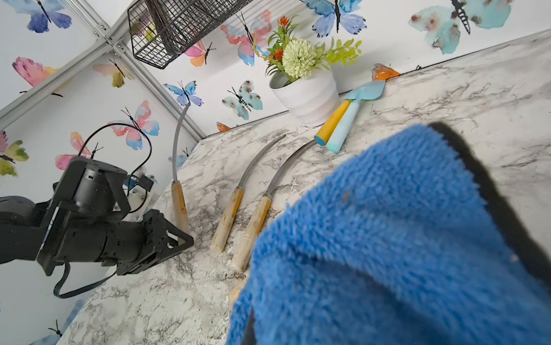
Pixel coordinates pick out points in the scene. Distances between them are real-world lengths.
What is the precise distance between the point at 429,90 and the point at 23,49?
35.85 inches

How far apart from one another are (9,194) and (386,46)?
2.881 feet

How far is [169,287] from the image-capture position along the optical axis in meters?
0.52

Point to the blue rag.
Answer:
(389, 246)

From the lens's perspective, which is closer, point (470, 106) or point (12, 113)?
point (470, 106)

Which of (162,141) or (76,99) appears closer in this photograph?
(76,99)

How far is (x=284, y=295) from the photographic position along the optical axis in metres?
0.07

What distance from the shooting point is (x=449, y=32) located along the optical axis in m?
0.46

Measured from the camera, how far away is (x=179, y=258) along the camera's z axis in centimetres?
56.3

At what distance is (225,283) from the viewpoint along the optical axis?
17.53 inches

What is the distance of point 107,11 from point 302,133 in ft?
2.06

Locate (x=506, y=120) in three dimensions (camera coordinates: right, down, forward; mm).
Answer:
(288, -61, 336)

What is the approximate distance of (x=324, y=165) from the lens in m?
0.48

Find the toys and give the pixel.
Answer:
(345, 126)

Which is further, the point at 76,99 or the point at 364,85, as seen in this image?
the point at 76,99

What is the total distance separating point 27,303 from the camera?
63.8 centimetres

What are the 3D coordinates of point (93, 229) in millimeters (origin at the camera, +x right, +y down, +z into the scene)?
(-225, 64, 340)

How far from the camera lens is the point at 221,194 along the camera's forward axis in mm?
625

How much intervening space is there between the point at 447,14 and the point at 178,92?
2.415ft
